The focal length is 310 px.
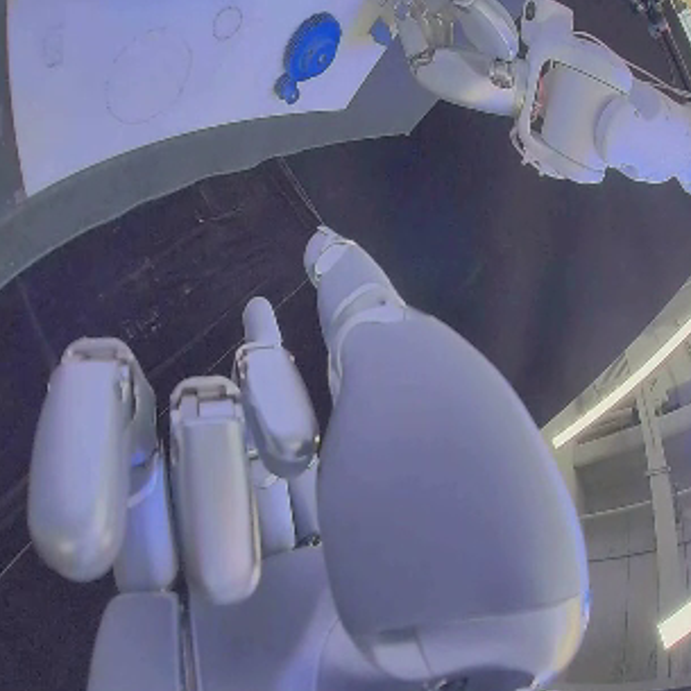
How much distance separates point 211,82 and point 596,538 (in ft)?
11.163

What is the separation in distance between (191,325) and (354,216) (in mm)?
595

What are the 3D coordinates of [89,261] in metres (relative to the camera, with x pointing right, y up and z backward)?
(-0.613, 0.168, -0.574)

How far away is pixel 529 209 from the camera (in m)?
0.865

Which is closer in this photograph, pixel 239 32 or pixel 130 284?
pixel 239 32

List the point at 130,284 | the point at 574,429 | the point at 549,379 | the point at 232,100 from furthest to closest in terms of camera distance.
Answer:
1. the point at 574,429
2. the point at 549,379
3. the point at 130,284
4. the point at 232,100

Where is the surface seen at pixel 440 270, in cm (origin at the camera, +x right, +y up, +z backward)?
(32.2, 20.5, -100.0)

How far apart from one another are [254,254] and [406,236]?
49.1 centimetres

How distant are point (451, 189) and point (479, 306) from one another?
336 mm

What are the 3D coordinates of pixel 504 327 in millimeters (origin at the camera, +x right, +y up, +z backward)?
(565, 56, -1007)

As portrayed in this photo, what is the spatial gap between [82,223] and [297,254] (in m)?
0.715

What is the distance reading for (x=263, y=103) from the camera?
0.900 ft

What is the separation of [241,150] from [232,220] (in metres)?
0.560

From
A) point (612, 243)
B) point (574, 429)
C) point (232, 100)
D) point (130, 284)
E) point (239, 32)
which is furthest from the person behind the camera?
point (574, 429)

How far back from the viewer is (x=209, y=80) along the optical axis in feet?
0.649

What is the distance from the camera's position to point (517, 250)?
0.919 m

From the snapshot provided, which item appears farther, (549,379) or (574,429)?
(574,429)

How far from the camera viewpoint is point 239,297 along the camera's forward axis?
0.771 meters

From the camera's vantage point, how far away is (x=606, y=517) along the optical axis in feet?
6.543

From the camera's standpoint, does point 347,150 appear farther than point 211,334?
Yes

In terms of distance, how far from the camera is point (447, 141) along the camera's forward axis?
858 millimetres

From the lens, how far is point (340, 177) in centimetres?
97.0

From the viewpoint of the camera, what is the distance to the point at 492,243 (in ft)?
3.060
